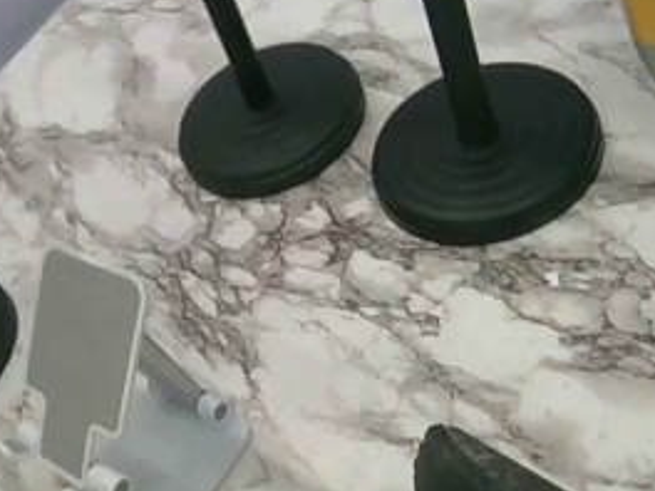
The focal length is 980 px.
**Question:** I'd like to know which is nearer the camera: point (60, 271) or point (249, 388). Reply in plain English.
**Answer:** Should be point (60, 271).

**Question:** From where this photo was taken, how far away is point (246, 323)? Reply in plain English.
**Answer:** 50.1 centimetres, roughly.

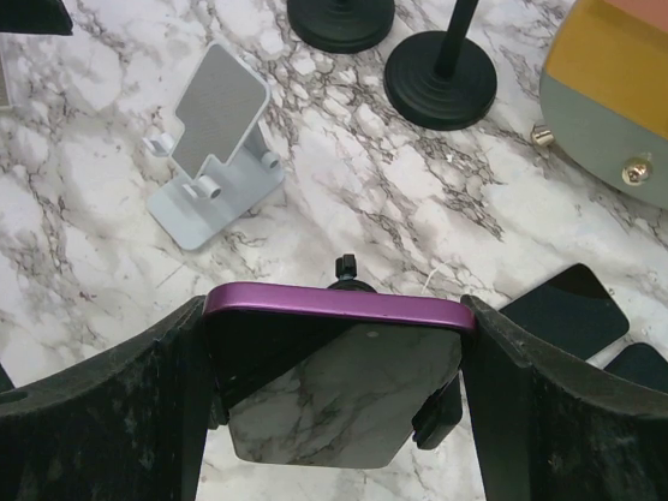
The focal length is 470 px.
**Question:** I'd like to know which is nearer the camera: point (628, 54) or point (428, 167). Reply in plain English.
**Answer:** Should be point (628, 54).

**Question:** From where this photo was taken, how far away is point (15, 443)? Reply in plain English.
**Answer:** 6.3 centimetres, roughly.

